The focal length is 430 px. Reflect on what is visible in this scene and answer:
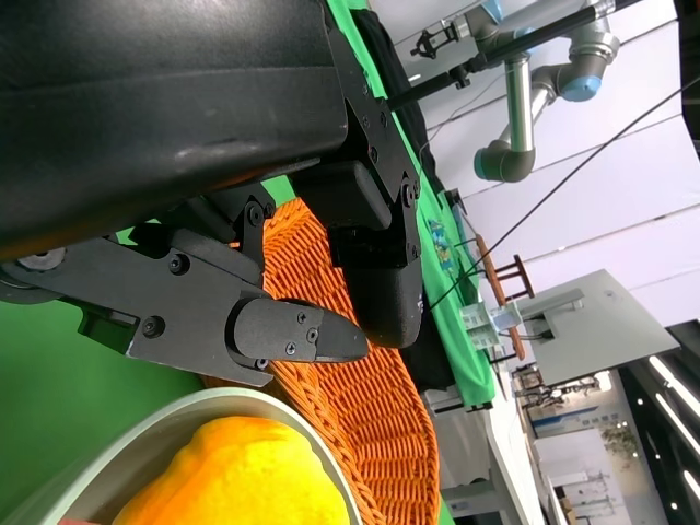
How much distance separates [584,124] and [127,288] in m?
1.951

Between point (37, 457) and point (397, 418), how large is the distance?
0.308 m

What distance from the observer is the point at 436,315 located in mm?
885

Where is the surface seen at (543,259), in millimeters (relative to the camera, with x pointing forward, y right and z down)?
(1913, 830, -19)

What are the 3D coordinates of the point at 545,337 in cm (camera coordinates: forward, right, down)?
(134.0, 58.9, 23.1)

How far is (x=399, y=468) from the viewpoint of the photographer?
40.5 centimetres

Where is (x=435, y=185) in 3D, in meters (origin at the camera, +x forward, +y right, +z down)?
(1.263, 0.229, -0.231)

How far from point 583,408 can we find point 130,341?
4.980m

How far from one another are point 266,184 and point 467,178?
1.519 meters

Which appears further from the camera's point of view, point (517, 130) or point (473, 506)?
point (517, 130)

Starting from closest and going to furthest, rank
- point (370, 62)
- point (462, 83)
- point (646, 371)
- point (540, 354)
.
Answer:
point (462, 83) → point (370, 62) → point (540, 354) → point (646, 371)

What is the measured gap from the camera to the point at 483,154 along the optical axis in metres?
1.429

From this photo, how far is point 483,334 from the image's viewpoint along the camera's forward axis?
93.1 cm

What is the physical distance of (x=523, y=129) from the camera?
128.3 centimetres

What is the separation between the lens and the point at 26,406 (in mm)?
192

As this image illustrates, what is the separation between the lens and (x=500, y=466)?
1012mm

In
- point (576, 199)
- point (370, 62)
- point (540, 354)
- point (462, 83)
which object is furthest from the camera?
point (576, 199)

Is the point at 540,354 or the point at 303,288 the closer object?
the point at 303,288

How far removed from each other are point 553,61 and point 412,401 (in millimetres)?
1486

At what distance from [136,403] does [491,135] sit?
5.785 ft

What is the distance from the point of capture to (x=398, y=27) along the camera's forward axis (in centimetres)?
160.5

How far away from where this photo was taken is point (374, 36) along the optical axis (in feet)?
3.298

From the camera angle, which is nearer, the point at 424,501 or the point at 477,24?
the point at 424,501
